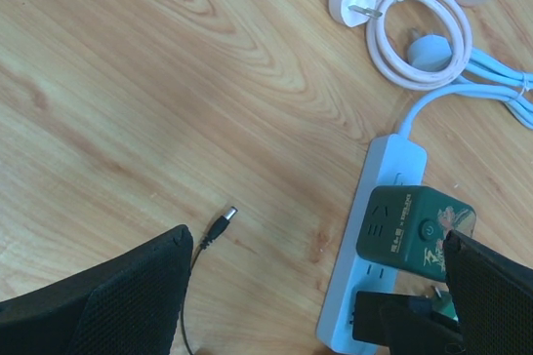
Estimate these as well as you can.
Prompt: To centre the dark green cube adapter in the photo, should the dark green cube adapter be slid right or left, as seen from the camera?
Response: Left

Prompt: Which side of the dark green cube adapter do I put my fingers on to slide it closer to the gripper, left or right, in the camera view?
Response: Right

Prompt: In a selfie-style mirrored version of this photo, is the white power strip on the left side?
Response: Yes

